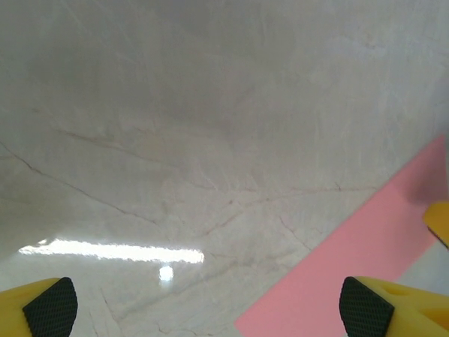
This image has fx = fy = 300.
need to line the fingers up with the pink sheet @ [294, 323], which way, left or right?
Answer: Right.
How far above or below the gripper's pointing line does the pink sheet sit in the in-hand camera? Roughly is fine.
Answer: 103 mm down.
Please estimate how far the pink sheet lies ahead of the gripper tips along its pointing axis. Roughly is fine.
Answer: 69 mm.
